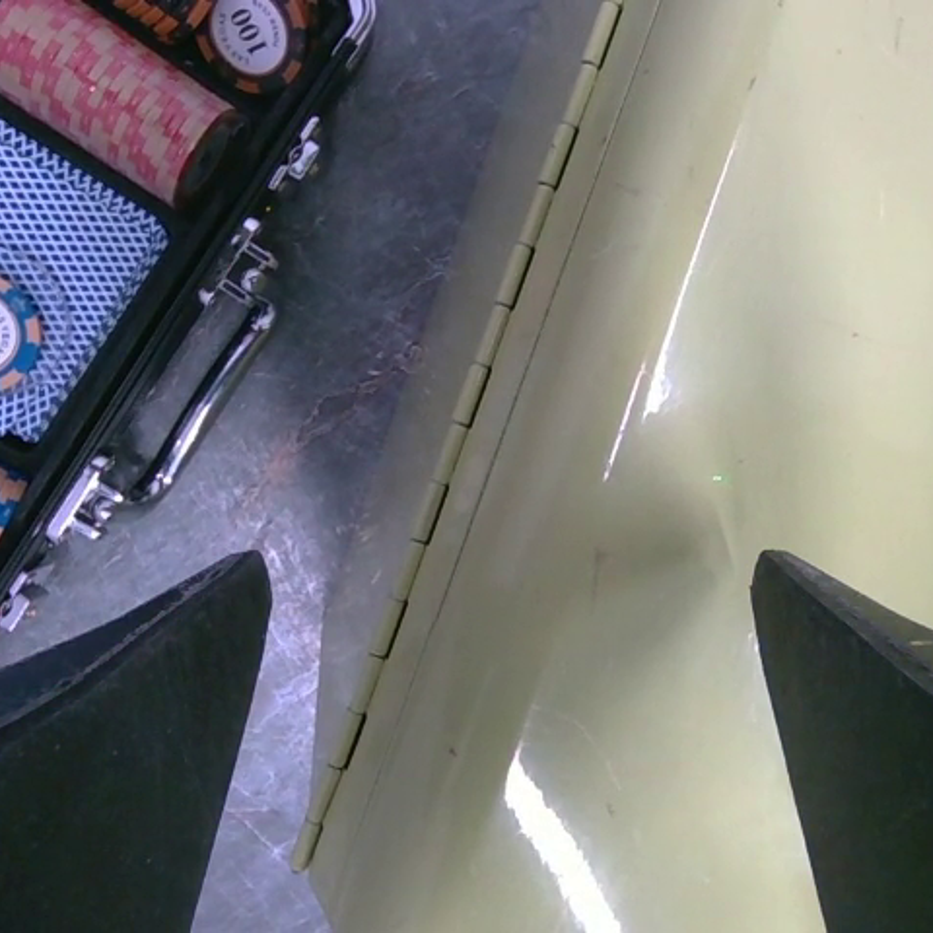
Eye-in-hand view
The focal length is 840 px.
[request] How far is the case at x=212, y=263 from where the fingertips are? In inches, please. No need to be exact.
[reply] 7 in
